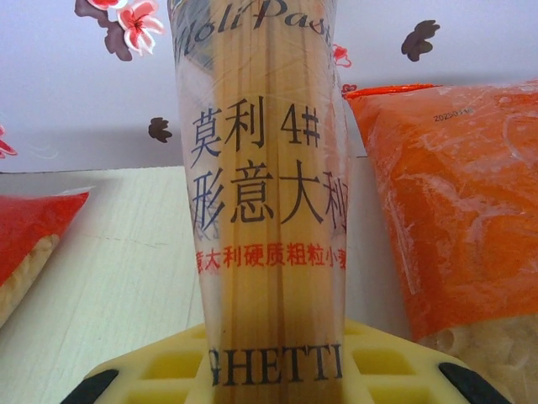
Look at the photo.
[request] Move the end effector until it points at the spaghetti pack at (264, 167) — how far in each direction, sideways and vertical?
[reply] Translate 0.1 inches to the left and 2.1 inches up.
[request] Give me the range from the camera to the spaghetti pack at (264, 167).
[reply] The spaghetti pack at (264, 167) sits about 2.3 inches away.
